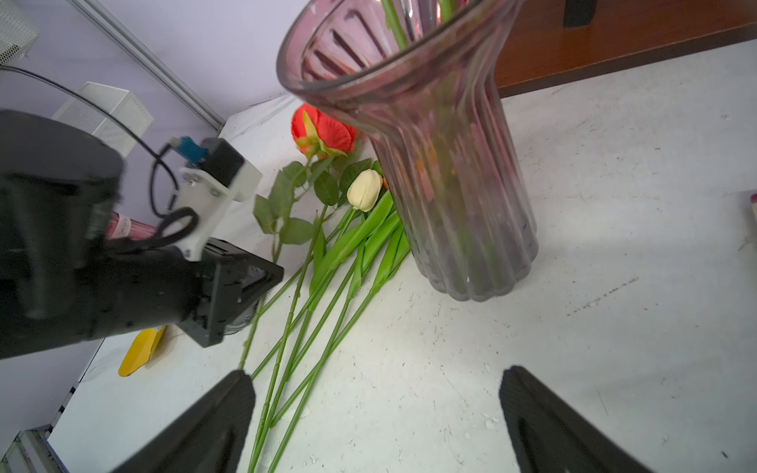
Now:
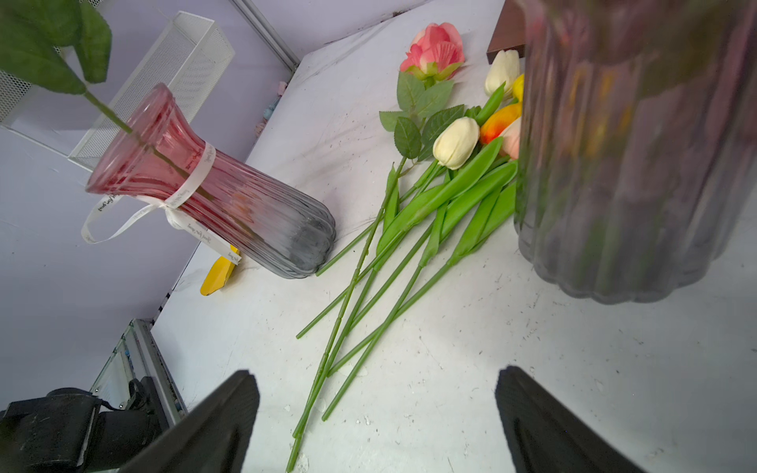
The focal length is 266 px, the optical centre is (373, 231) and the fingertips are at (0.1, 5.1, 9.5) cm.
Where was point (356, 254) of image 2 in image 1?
[289, 299]
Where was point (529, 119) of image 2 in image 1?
[393, 182]
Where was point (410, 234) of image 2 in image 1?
[338, 272]
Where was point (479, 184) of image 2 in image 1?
[387, 221]
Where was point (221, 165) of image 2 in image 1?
[140, 235]
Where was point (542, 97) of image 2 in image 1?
[397, 167]
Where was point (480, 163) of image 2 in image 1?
[384, 205]
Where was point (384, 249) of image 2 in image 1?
[316, 289]
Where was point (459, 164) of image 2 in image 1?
[369, 207]
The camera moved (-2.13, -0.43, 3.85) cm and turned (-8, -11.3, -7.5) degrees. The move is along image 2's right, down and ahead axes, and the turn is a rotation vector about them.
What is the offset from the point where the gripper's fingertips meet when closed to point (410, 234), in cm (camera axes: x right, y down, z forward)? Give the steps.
Match in image 1: (338, 272)
Lens distortion: small
With the camera's turn undone = (338, 272) rotated by (8, 11.3, 7.5) degrees = (388, 233)
Disparity in x = 388 − 410 = -22 px
Pixels from centre = 388 − 373 = 15 px
Depth = (focal length × move right − pixels from centre × move ahead) ÷ disparity = (266 × (-2.13) − 15 × 3.85) ÷ (-22) = (-566.58 − 57.75) ÷ (-22) = -624.33 ÷ (-22) = 28.4 cm
Right of the camera = (x − centre x) × depth ÷ focal length = (410 − 373) × 28.4 ÷ 266 = 4.0 cm
Down from the camera = (y − centre y) × depth ÷ focal length = (234 − 231) × 28.4 ÷ 266 = 0.3 cm
From the fingertips = (right, down, depth) − fingertips = (4.0, 0.3, 28.4) − (0.1, 5.1, 9.5) = (3.9, -4.8, 18.9) cm
Between the fingers? no
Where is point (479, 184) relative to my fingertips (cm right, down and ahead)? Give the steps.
Match in image 1: (387, 221)
Lens distortion: small
With the camera's turn undone = (387, 221) rotated by (8, 11.3, 7.5) degrees = (445, 188)
Disparity in x = 445 − 479 = -34 px
Pixels from centre = 445 − 373 = 72 px
Depth = (focal length × move right − pixels from centre × move ahead) ÷ disparity = (266 × (-2.13) − 72 × 3.85) ÷ (-34) = (-566.58 − 277.2) ÷ (-34) = -843.78 ÷ (-34) = 24.8 cm
Right of the camera ≈ 9.8 cm
Down from the camera ≈ -4.1 cm
From the fingertips = (right, down, depth) − fingertips = (9.8, -4.1, 24.8) − (0.1, 5.1, 9.5) = (9.7, -9.2, 15.3) cm
Between the fingers? no
